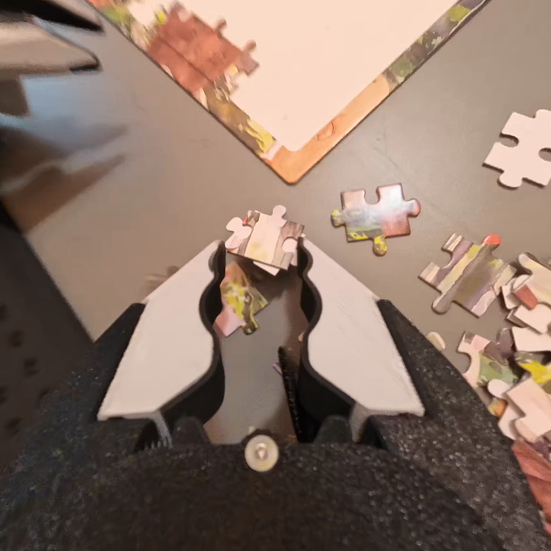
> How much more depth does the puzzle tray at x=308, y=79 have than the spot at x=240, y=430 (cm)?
Roughly 3.3 cm.
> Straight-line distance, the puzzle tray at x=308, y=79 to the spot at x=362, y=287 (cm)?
Approximately 16.0 cm.
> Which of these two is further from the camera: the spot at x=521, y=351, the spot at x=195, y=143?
That's the spot at x=195, y=143.
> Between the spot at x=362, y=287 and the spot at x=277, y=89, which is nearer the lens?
The spot at x=362, y=287 is nearer.
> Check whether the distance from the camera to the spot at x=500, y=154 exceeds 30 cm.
No.
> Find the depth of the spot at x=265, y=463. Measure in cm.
It's roughly 5.2 cm from the lens.
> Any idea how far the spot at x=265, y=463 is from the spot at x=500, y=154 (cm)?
Around 19.2 cm.
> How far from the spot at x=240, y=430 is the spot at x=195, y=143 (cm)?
18.3 cm
